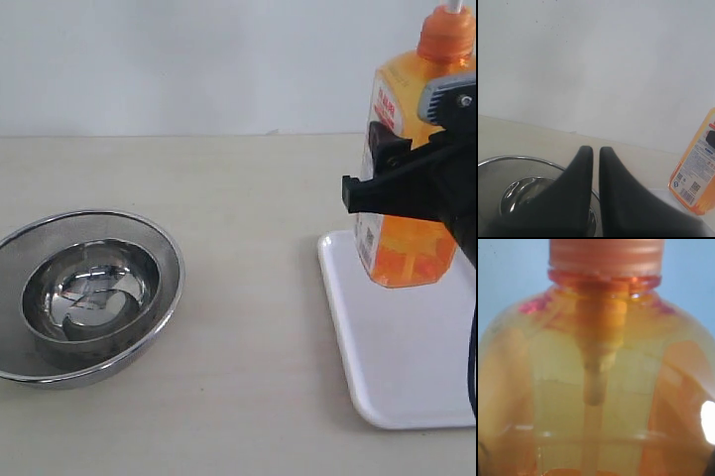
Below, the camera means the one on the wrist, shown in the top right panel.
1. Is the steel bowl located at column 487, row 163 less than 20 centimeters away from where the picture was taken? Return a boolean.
false
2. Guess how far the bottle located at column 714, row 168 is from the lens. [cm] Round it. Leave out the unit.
39
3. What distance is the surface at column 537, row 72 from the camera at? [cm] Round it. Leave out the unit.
62
